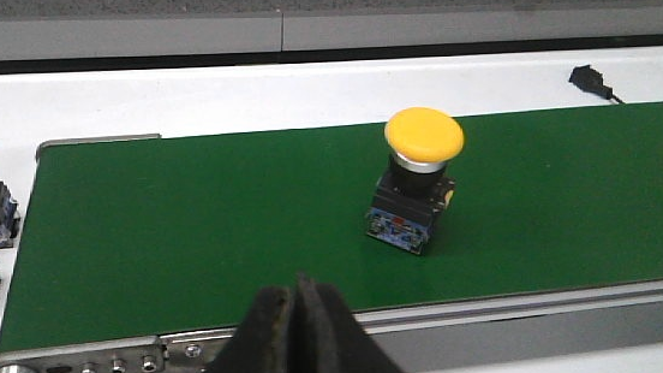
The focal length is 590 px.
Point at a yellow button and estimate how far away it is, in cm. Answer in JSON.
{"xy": [423, 134], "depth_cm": 28.6}
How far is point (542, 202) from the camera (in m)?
0.359
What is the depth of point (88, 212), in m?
0.342
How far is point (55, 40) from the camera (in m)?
0.540
